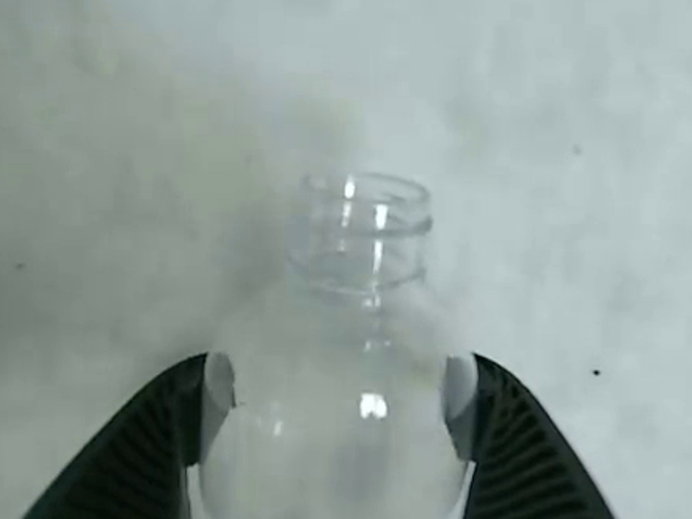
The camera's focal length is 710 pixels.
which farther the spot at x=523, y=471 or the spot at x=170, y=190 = The spot at x=170, y=190.
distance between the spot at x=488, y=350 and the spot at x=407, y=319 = 0.02 m.
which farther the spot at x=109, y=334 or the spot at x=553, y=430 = The spot at x=109, y=334.
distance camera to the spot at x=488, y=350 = 0.13 m.
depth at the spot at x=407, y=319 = 0.12 m.
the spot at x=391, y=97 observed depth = 0.12 m.
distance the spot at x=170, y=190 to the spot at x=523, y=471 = 0.07 m.
